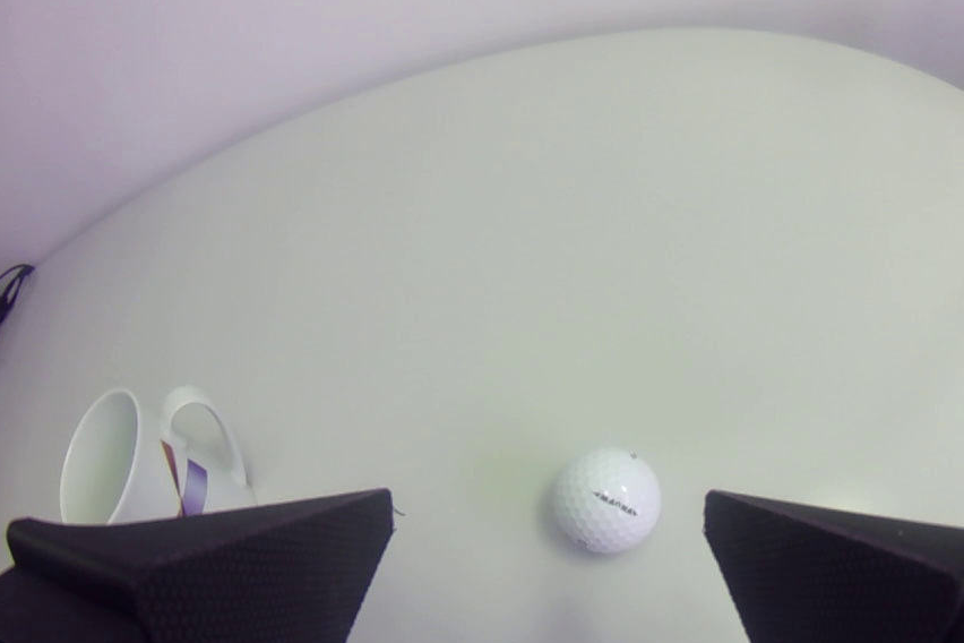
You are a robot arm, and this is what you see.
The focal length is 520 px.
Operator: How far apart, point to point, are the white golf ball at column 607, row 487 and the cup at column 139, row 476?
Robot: 20.1cm.
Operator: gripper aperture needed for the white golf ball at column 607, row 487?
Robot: 4.1cm.
